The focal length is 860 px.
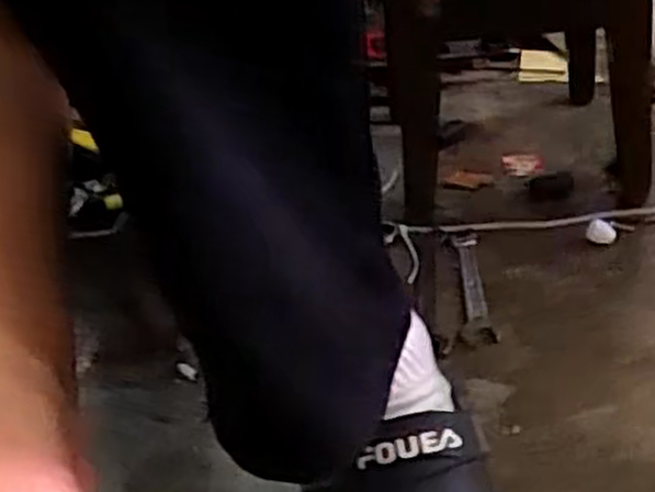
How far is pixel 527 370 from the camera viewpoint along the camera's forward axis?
603 mm

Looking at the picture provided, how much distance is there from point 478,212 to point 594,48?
227mm

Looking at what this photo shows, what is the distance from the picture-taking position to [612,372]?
592 mm

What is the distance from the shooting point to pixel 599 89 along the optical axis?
2.917 feet

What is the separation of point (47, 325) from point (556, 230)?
0.47 metres

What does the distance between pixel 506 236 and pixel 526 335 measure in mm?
113

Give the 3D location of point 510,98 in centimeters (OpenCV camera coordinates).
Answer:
(20.1, -16.2, 93.7)

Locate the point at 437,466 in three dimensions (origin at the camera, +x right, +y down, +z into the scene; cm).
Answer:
(5.4, 10.9, 42.1)

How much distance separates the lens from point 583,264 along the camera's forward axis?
0.69m

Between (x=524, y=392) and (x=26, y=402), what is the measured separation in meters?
0.34

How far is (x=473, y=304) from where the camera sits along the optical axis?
65.5 centimetres

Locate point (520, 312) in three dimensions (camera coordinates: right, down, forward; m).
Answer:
(0.151, 0.052, 0.664)

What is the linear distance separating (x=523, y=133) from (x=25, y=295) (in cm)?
64.7

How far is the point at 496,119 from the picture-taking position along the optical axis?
3.028ft

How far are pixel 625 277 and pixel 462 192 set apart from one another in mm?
182

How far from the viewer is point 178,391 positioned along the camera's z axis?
0.64m

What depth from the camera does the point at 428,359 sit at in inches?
18.10

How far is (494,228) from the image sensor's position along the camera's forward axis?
0.74 m
